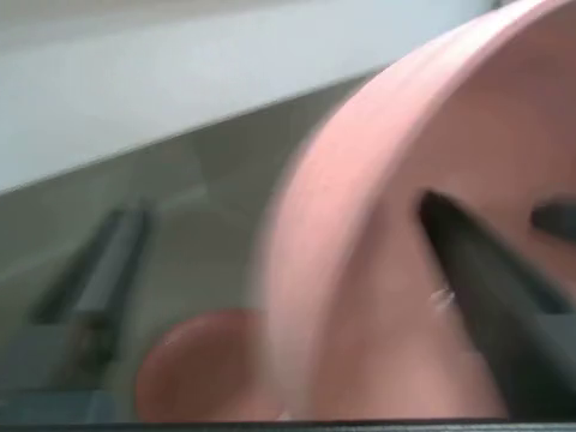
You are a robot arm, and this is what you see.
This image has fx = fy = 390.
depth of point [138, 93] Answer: Close to 6.0 in.
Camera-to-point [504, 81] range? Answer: Roughly 6.1 in from the viewpoint.
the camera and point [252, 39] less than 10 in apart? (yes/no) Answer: Yes.
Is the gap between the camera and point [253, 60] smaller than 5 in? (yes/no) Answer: No.
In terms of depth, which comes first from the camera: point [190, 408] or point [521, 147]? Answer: That would be point [521, 147].
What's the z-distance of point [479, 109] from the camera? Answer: The camera is 6.4 in from point [479, 109].
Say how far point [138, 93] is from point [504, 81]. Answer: My estimate is 5.6 in.
